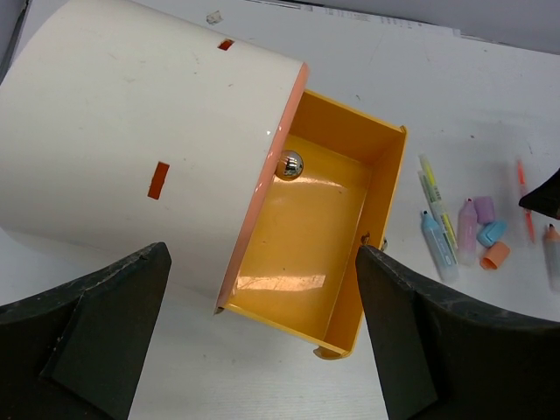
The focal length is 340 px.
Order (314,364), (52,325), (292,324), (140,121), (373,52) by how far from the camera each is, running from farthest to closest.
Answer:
(373,52) → (314,364) → (292,324) → (140,121) → (52,325)

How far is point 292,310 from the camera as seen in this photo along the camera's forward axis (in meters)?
0.33

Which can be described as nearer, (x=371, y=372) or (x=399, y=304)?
(x=399, y=304)

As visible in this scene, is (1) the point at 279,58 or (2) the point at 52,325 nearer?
(2) the point at 52,325

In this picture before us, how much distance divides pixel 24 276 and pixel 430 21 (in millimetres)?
782

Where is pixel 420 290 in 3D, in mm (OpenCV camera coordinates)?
(39, 21, 91)

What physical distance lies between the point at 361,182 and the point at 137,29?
0.870ft

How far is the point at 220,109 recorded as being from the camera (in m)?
0.21

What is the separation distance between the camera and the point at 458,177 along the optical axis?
539 millimetres

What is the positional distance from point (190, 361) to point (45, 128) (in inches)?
11.58

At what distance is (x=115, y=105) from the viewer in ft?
0.67

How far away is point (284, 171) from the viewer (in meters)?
0.25

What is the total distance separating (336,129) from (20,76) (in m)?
0.27

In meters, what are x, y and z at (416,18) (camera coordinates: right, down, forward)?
(0.275, -0.373, 0.651)

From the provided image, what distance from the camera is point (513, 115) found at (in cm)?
60.3

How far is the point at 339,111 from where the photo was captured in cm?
33.6

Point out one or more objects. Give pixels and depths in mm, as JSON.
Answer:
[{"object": "cylinder", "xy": [130, 131], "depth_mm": 203}, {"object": "shiny round knob", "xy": [290, 163], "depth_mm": 252}]

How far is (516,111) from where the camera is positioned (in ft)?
2.00
